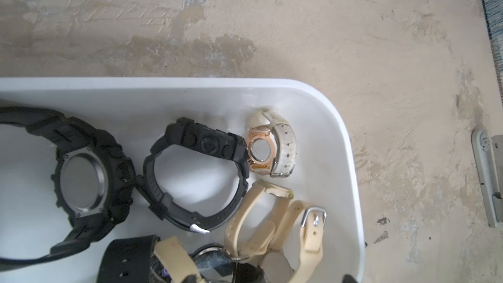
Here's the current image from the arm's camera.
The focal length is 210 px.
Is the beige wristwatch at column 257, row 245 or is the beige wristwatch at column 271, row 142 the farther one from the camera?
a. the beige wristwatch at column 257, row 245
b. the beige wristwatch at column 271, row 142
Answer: a
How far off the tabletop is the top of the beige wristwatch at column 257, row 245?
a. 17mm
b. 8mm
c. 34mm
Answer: c
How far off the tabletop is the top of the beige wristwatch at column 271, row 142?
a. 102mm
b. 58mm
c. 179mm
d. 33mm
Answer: b
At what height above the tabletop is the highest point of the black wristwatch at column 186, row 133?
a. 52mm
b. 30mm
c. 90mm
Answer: a
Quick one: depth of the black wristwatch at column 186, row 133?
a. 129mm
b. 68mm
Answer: a
